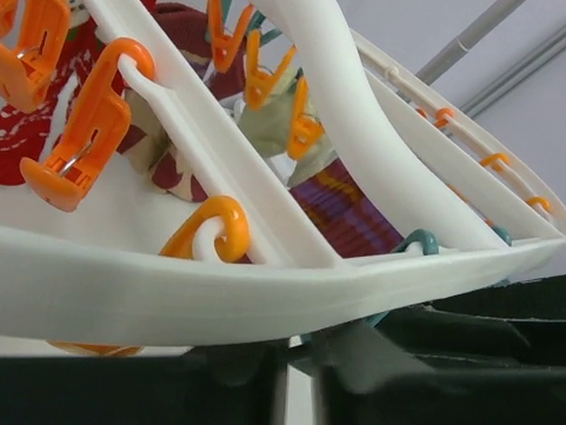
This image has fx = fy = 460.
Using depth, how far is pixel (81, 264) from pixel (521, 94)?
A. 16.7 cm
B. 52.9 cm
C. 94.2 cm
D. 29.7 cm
C
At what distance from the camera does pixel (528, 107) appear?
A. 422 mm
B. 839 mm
B
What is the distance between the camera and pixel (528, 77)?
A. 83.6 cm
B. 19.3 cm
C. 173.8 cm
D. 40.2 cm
A
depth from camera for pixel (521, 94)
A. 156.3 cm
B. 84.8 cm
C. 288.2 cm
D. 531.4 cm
B
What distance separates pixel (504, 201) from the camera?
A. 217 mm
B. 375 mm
A
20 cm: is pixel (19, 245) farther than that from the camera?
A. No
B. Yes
A
